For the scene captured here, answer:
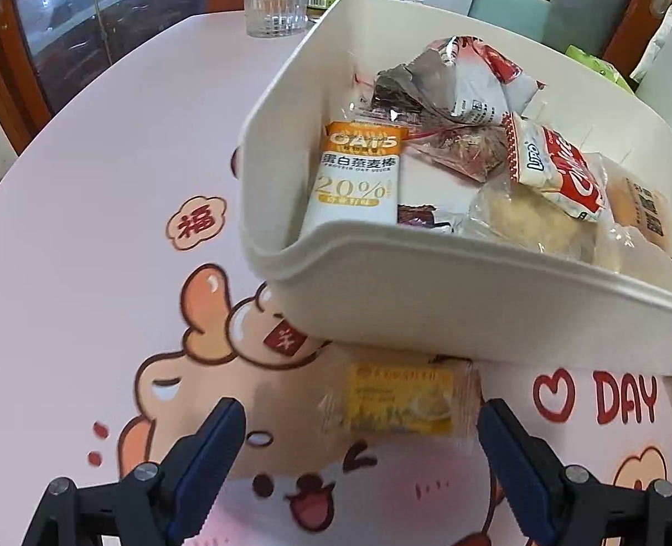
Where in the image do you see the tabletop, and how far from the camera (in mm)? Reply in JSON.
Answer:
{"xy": [82, 169], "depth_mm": 209}

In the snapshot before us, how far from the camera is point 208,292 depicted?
0.519 feet

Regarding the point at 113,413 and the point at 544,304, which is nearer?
the point at 544,304

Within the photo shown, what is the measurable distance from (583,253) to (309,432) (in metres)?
0.157

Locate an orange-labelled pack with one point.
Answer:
(642, 207)

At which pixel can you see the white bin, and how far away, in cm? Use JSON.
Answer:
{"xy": [470, 303], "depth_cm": 9.5}

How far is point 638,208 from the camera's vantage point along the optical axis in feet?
0.523

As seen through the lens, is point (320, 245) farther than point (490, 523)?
No

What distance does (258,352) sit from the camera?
5.67 inches

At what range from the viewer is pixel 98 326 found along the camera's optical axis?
14.4 cm

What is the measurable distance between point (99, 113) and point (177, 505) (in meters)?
0.358

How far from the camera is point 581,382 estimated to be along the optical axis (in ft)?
0.466

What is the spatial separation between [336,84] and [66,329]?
8.99 inches

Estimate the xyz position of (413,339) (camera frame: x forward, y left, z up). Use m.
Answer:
(0.130, -0.030, -0.026)

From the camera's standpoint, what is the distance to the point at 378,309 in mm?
109

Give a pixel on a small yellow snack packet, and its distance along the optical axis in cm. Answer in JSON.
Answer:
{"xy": [399, 398], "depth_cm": 11.8}

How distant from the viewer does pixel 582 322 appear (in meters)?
0.095

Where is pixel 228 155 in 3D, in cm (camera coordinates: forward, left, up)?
(21.1, 7.2, 7.9)

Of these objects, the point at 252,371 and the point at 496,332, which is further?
the point at 252,371

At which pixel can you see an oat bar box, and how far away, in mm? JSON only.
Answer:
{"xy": [358, 175], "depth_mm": 171}

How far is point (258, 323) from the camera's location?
0.496 ft

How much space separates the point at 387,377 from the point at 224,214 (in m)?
0.127
